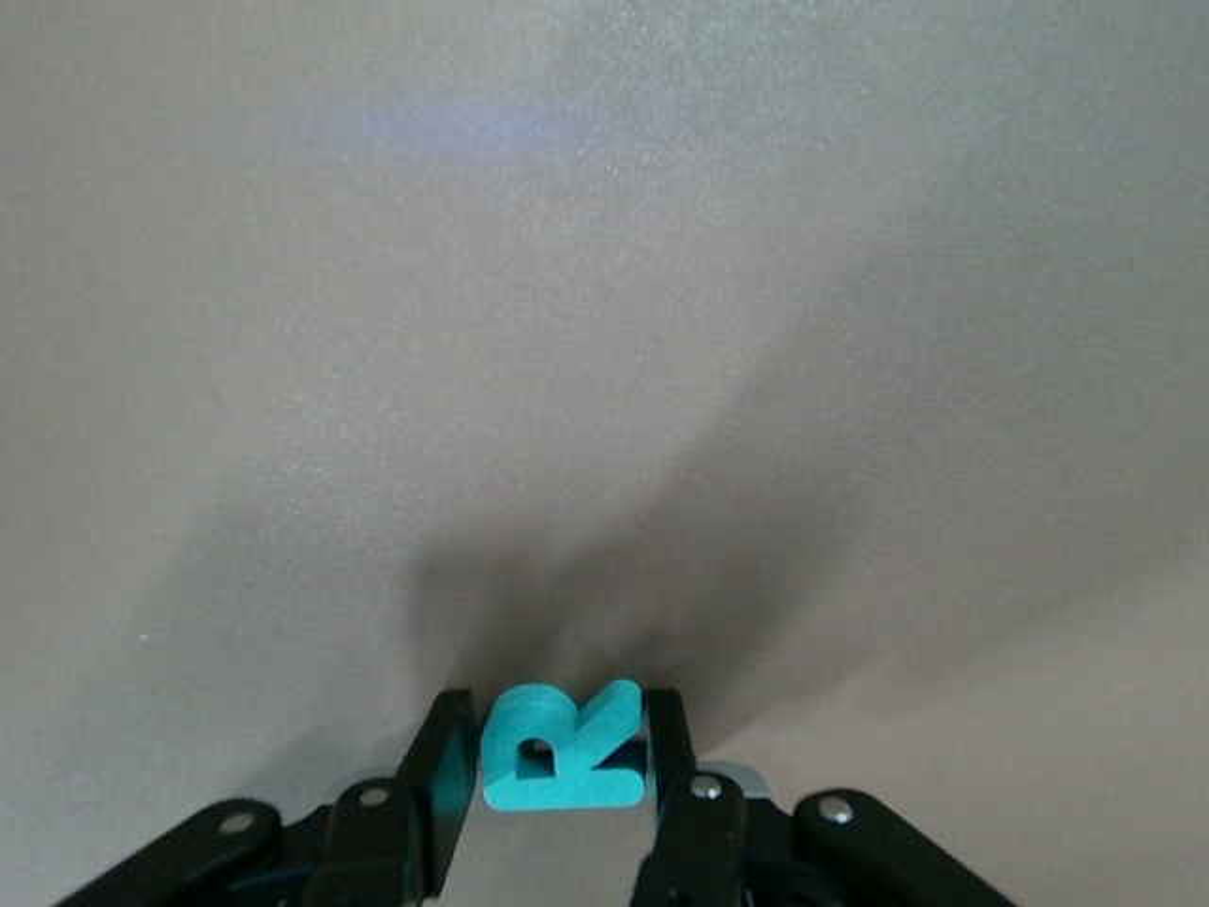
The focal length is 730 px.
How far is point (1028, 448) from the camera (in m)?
0.145
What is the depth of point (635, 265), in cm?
13.8
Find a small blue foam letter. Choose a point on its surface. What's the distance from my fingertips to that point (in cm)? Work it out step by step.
Where the fingertips would meet: pixel (560, 722), depth ~ 16.4 cm
Small blue foam letter: pixel (535, 713), depth ~ 15.0 cm
Ahead = object depth - fingertip depth = 15.0 - 16.4 = -1.4 cm
Right of the fingertips ~ -0.4 cm
Down from the fingertips ~ -0.7 cm
Distance = sqrt(ahead**2 + right**2 + down**2) = sqrt((-1.4)**2 + (-0.4)**2 + (-0.7)**2) = 1.6 cm
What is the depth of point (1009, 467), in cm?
14.6
